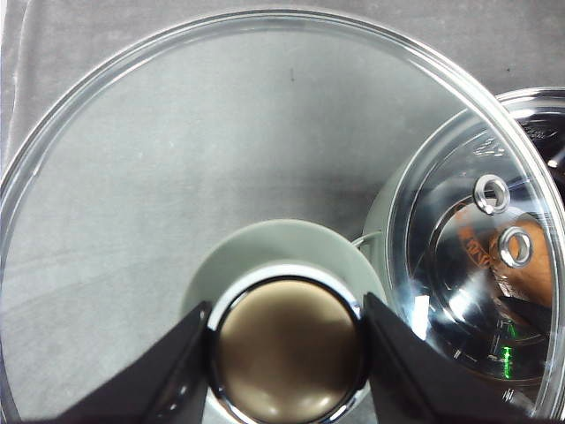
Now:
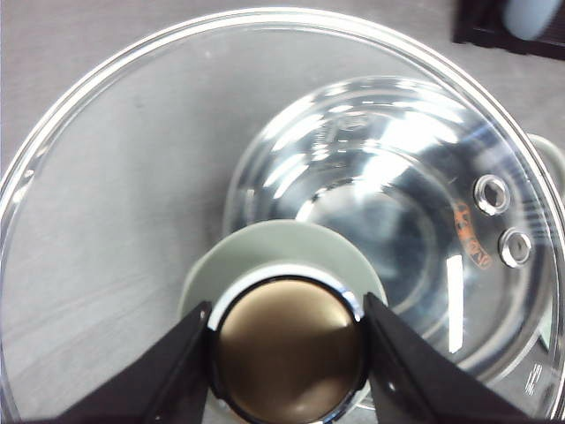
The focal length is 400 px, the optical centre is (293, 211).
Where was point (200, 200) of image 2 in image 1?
[334, 182]
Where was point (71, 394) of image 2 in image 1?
hidden
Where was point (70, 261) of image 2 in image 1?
[205, 213]
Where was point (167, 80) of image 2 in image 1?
[323, 59]
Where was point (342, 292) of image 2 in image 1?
moved
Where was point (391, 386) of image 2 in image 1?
on the gripper
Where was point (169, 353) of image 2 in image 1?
on the gripper
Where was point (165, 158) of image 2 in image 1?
[307, 135]
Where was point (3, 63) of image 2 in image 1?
[176, 17]
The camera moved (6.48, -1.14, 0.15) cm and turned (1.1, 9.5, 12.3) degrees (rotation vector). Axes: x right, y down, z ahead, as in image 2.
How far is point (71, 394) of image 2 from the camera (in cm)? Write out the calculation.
In image 1: hidden, so can't triangulate
Estimated depth ~ 38.0 cm
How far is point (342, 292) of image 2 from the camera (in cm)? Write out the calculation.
In image 1: it moved, so can't triangulate
Estimated depth ~ 8.9 cm
